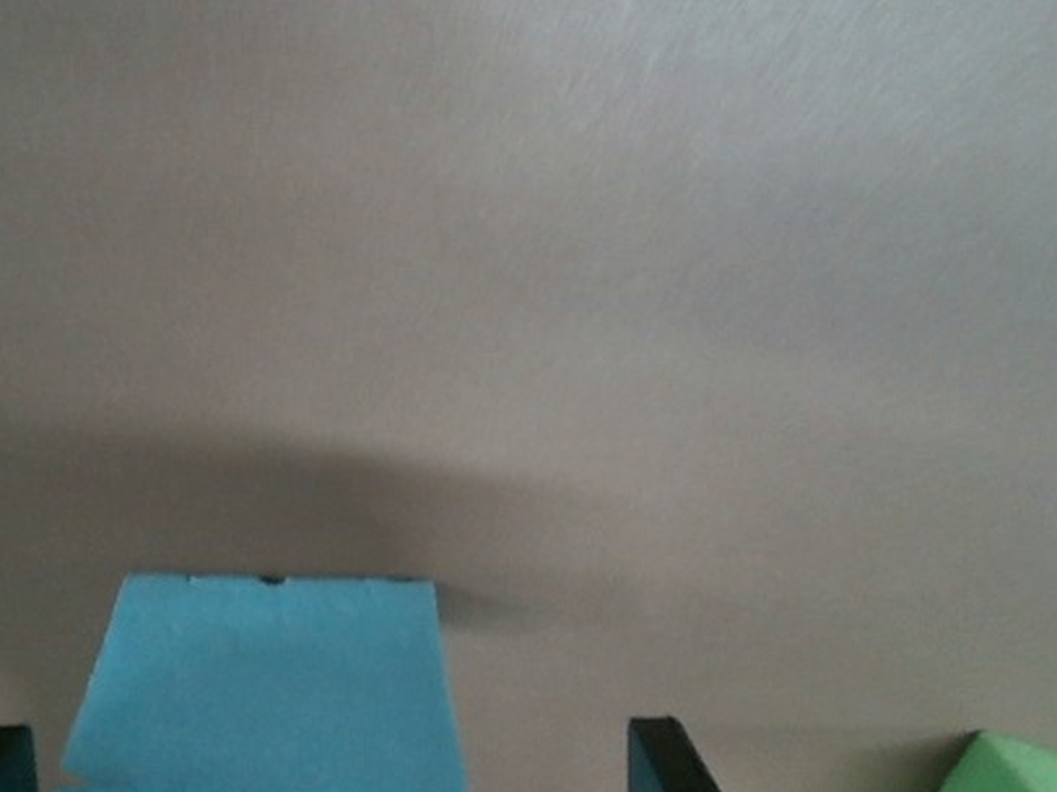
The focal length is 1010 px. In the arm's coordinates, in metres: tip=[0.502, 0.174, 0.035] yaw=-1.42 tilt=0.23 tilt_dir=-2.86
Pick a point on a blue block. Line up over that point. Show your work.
Blue block: at (261, 767)
Going straight down, the gripper lands at: (334, 733)
Error right in the image ~ -0.011 m
Error up in the image ~ 0.002 m
Image right, in the arm's axes = (cos(yaw), sin(yaw)) = (cos(-1.42), sin(-1.42)) = (0.150, -0.989)
Image up, in the arm's axes = (-sin(yaw), cos(yaw)) = (0.989, 0.150)
Move = error right * image right + error up * image up = -0.011 * (0.150, -0.989) + 0.002 * (0.989, 0.150) = (0.000, 0.011) m
Goal = tip + move = (0.502, 0.174) + (0.000, 0.011) = (0.502, 0.185) m
Length of the move = sqrt(0.000**2 + 0.011**2) = 0.011 m
Already lined up (within 0.02 m)? 0.011 < 0.02, so yes
